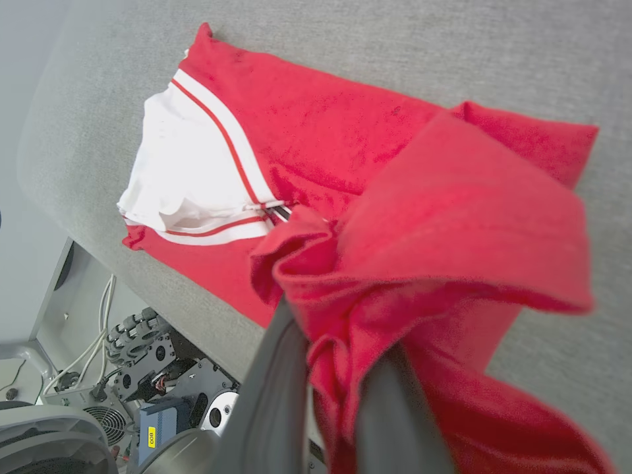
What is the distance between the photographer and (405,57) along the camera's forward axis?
0.184 meters

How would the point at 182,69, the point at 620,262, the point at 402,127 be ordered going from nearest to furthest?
1. the point at 620,262
2. the point at 402,127
3. the point at 182,69

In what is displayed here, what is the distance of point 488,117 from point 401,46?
0.072 meters

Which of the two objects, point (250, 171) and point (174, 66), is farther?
point (174, 66)

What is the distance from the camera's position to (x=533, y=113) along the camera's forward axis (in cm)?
14.9

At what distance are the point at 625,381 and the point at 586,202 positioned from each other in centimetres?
7.7

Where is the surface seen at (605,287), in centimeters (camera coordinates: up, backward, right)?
(-2.2, -13.0, 12.4)

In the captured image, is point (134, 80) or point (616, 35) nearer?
point (616, 35)

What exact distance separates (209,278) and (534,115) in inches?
8.82

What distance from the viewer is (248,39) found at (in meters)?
0.251

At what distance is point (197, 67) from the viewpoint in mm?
260

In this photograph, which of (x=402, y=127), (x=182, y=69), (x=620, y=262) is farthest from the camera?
(x=182, y=69)

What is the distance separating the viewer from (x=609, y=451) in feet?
0.411

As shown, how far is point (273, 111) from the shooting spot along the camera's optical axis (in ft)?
0.715

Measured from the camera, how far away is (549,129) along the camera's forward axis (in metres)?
0.141

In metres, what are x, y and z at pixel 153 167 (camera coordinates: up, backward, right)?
(0.057, -0.263, -0.132)

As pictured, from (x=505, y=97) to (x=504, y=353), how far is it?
0.412 feet

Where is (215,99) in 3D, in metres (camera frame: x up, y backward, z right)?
(0.105, -0.246, -0.077)

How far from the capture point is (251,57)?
0.238m

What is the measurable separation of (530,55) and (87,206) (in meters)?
0.405

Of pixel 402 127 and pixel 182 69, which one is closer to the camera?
pixel 402 127

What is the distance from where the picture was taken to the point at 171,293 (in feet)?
0.887

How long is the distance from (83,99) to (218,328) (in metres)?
0.334
